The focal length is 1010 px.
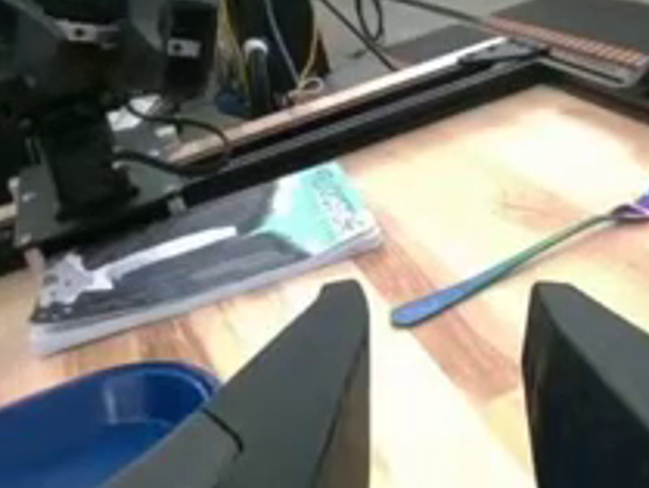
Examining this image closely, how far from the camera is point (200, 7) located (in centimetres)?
60.4

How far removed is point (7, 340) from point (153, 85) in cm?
20.2

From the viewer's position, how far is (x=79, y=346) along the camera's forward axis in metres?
0.607

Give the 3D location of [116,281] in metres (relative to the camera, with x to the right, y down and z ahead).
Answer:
(-0.134, 0.023, 0.666)

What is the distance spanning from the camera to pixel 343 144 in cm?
81.9

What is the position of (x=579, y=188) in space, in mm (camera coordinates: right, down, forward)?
(157, -35, 618)

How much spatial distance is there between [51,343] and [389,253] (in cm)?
20.7

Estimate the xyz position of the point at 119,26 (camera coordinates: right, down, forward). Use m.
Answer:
(-0.118, -0.126, 0.580)

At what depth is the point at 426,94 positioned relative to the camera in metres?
0.850

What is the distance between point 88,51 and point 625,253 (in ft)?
1.043

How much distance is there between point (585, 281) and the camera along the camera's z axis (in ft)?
1.683

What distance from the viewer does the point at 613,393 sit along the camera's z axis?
0.079 meters

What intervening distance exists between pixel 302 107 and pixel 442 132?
172 millimetres

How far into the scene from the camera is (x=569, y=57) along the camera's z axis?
2.673ft

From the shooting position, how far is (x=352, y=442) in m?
0.093

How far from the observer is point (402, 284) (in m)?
0.565

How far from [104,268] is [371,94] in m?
0.316
